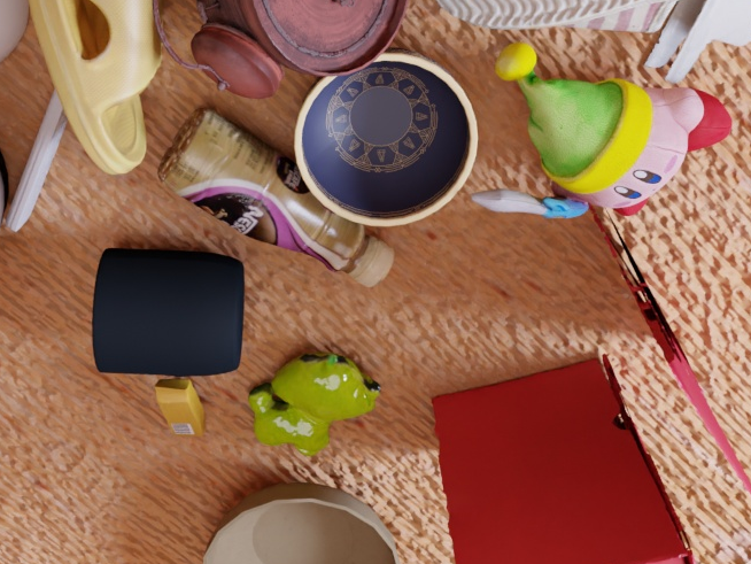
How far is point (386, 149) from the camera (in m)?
0.644
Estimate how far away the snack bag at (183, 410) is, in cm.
76.3
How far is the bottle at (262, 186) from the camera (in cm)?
69.9
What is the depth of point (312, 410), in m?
0.754
